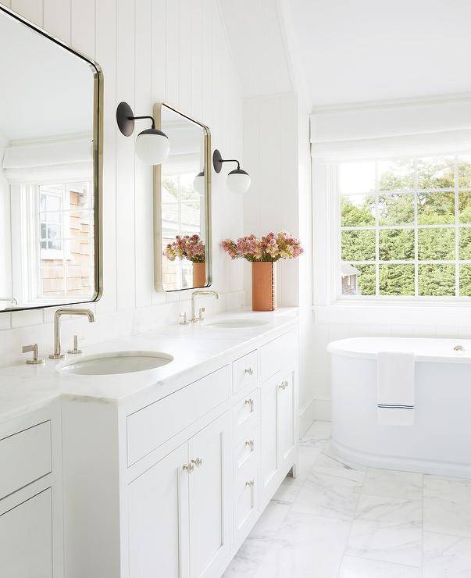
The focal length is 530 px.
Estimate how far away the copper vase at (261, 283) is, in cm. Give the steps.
Edge pixels: (262, 261), (263, 312)
Actual size ≈ 32.2 cm
Size in the image = √((263 - 262)² + (312 - 261)²) = 51 px
Depth = focal length × actual size / size in the image = 530 × 32.2 / 51 = 334.6 cm
